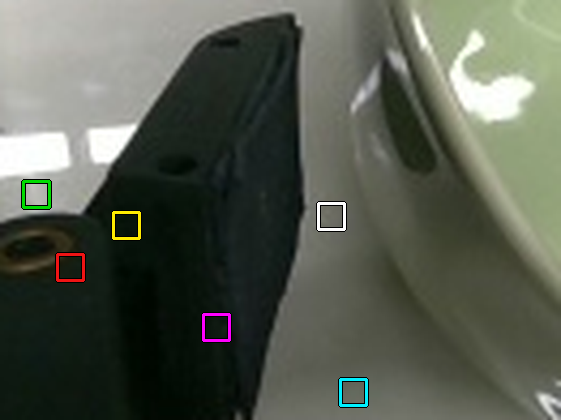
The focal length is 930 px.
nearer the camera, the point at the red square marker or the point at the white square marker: the point at the red square marker
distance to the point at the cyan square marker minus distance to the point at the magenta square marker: 6 cm
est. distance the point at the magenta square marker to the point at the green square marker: 6 cm
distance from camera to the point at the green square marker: 14 cm
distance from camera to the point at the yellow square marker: 8 cm
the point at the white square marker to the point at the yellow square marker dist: 7 cm
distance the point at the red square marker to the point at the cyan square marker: 7 cm
